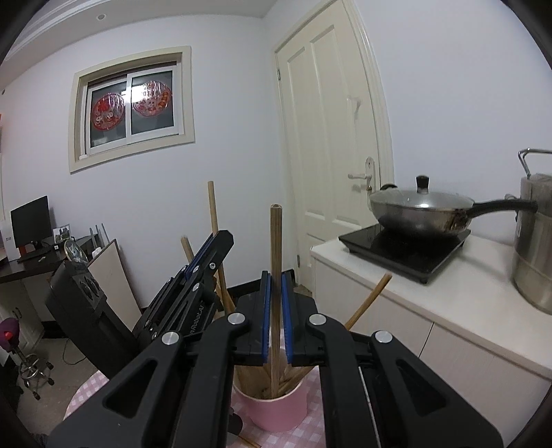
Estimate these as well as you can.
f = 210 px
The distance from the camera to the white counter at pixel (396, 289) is 35.2 cm.
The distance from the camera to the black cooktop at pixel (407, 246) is 43.3 cm.
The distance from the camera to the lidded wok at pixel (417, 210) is 37.8 cm.
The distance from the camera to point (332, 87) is 95.7 cm.
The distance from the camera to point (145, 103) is 120.1 cm.
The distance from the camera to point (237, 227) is 158.7 cm.
